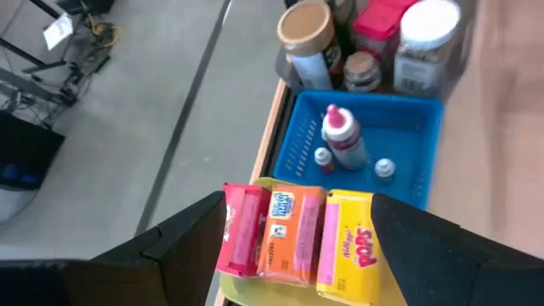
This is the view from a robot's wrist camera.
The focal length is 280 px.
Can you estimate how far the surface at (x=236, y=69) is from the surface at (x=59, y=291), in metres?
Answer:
1.744 metres
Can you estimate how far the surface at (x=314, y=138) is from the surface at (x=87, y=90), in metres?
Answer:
2.529 metres
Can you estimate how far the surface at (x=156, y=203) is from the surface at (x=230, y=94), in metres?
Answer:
0.755 metres
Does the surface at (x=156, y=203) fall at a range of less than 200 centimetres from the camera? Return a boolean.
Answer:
true
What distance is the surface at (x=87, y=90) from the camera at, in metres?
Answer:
2.254 metres
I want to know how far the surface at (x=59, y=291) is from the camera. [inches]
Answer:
1.4 inches
